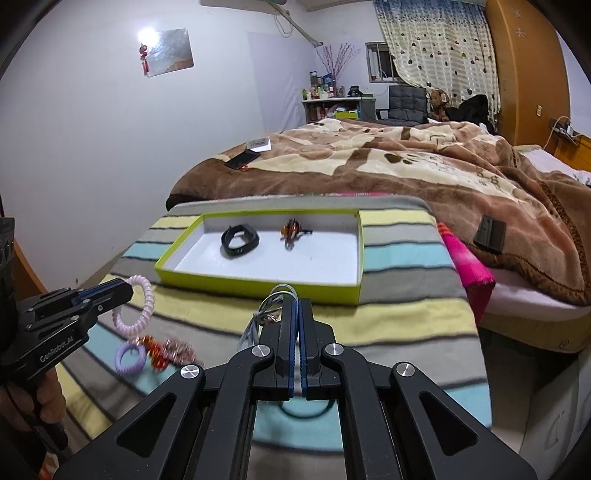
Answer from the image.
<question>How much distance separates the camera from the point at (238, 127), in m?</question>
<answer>about 1.756 metres</answer>
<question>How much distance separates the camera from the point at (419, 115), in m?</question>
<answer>about 1.778 metres</answer>
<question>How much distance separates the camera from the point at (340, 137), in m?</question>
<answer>about 1.036 metres</answer>
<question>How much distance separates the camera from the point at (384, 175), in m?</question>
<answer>about 0.660 metres</answer>
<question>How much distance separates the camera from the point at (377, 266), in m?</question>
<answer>about 0.272 metres</answer>
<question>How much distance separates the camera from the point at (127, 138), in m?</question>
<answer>about 1.062 metres</answer>
